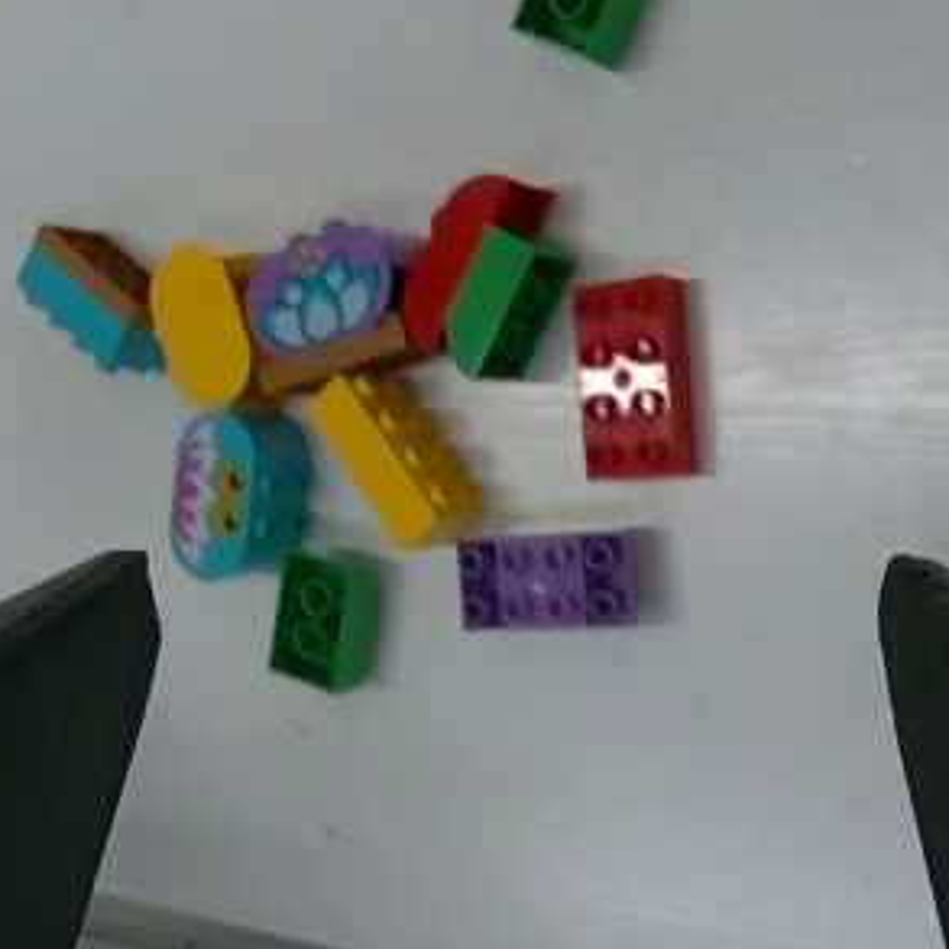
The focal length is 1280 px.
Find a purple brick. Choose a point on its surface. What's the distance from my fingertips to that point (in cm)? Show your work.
Where the fingertips would meet: pixel (512, 588), depth ≈ 14.9 cm
Purple brick: pixel (574, 578), depth ≈ 41.0 cm
Forward = object depth − fingertip depth = 41.0 − 14.9 = 26.1 cm
Right of the fingertips ≈ 1.0 cm
Down from the fingertips ≈ 3.0 cm
Distance = √(forward² + right² + down²) = √(26.1² + 1.0² + 3.0²) = 26.3 cm
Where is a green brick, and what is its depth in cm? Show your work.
Pixel: (516, 280)
Edges: (469, 374), (535, 241)
Size in the image = √((535 − 469)² + (374 − 241)²) = 148 px
Actual size ≈ 4.8 cm
Distance = focal length × actual size ÷ size in the image = 1280 × 4.8 ÷ 148 = 41.5 cm
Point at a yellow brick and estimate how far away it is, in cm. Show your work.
Pixel: (374, 419)
Edges: (343, 376), (449, 535)
Size in the image = √((449 − 343)² + (535 − 376)²) = 191 px
Actual size ≈ 6.6 cm
Distance = focal length × actual size ÷ size in the image = 1280 × 6.6 ÷ 191 = 44.2 cm
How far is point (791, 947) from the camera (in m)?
0.397
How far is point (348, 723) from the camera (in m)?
0.474
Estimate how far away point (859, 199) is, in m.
0.385
